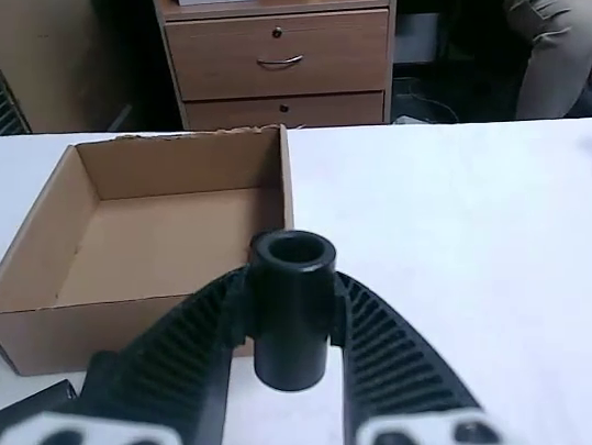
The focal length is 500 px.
Query: For this image, determine the depth of the black tubular sleeve located at 293,325. (in m) A rough figure will do. Just the number.
Result: 0.12
Query: Estimate how far from the lens the spot at 348,405 is. (in m) A rough figure will do. Just the number.
Result: 0.09
Query: how far between the spot at 44,193 and the black tubular sleeve located at 293,325
(in m) A rough figure will do. Just the number.
Result: 0.23
